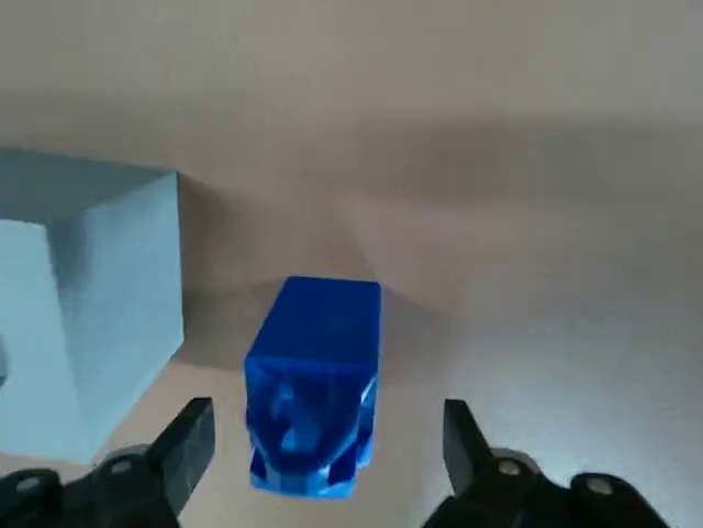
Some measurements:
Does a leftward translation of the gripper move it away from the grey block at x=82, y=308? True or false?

false

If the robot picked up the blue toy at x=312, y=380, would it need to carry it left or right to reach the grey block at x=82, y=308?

left

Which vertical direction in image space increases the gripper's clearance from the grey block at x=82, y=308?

down

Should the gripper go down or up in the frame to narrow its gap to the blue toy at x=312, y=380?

up

